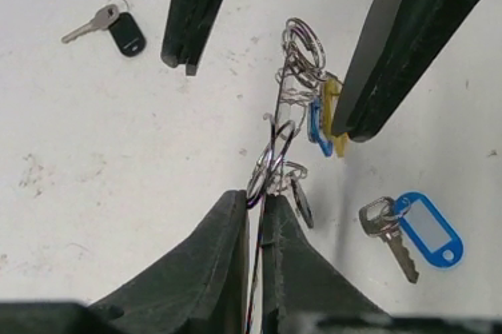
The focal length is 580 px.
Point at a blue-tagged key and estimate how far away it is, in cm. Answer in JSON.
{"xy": [427, 229], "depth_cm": 32.9}
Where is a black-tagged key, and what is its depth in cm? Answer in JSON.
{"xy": [124, 31], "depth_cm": 45.6}
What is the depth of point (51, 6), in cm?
49.8
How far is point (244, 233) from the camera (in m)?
0.125
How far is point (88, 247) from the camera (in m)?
0.380
